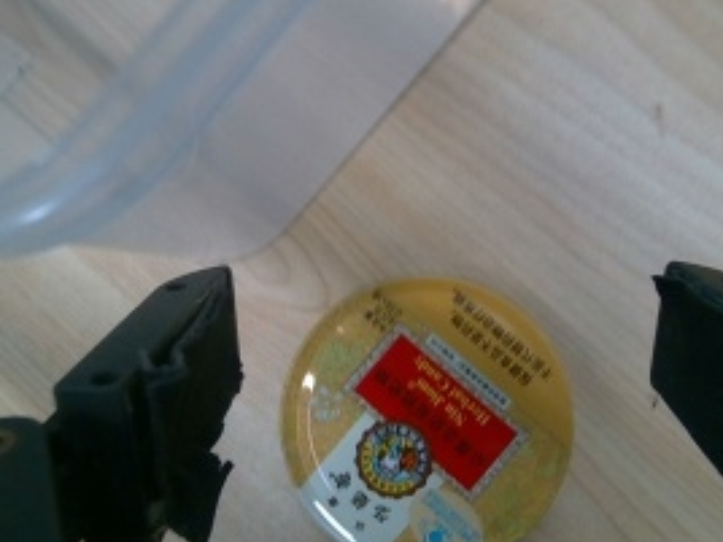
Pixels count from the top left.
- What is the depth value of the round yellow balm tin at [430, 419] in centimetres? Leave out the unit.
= 13.8
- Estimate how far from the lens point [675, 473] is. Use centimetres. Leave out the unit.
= 15.2
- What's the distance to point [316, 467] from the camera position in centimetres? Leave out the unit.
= 14.0
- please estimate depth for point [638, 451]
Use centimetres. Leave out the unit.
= 15.3
